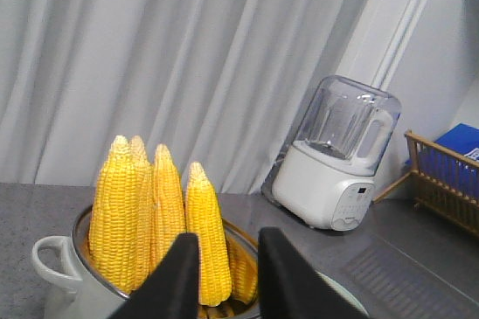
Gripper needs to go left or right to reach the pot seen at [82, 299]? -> Left
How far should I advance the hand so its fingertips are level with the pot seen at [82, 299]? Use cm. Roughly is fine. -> 22cm
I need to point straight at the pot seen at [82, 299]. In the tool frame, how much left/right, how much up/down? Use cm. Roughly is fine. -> 13cm left, 20cm down
